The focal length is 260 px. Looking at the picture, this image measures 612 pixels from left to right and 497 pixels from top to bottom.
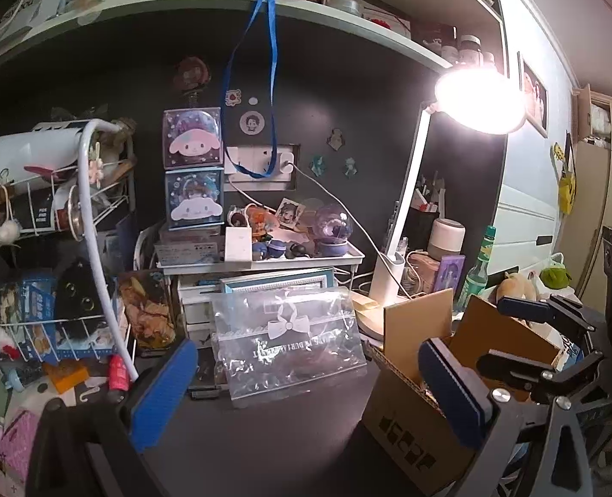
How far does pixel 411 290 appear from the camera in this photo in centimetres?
61.7

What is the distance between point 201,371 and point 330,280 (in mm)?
267

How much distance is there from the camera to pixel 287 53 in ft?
1.282

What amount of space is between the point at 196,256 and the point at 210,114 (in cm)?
20.8

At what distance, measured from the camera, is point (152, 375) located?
74 millimetres

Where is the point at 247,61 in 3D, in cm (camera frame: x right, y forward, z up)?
(-11.6, 41.4, 37.2)

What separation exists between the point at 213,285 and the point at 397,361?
0.282 m

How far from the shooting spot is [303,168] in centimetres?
55.2

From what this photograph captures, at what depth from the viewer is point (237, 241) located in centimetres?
37.3

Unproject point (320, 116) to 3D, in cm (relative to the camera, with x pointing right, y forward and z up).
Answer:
(3.2, 52.4, 29.1)

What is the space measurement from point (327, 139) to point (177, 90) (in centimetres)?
33.6

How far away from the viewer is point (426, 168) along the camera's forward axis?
0.664 meters

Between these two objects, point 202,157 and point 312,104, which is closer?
point 202,157

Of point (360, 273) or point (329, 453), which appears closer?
point (329, 453)

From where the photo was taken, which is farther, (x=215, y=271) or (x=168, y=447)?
(x=215, y=271)

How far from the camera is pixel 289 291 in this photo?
0.405 meters

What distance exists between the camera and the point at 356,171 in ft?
1.970

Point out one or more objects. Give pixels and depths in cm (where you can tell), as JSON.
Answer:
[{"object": "dark desk", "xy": [267, 444], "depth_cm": 25.7}, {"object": "red bottle", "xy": [117, 373], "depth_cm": 28.2}, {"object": "white wire rack", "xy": [90, 240]}]
